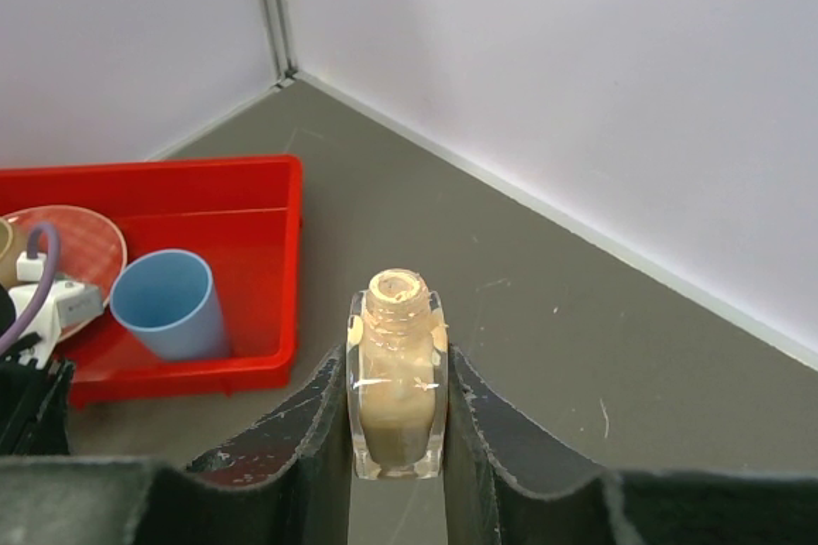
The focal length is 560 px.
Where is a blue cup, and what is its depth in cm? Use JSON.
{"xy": [166, 302], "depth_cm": 53.6}
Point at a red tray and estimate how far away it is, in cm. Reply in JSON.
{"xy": [228, 211], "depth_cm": 71.7}
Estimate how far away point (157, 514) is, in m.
0.034
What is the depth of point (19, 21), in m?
0.630
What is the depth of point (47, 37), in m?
0.660
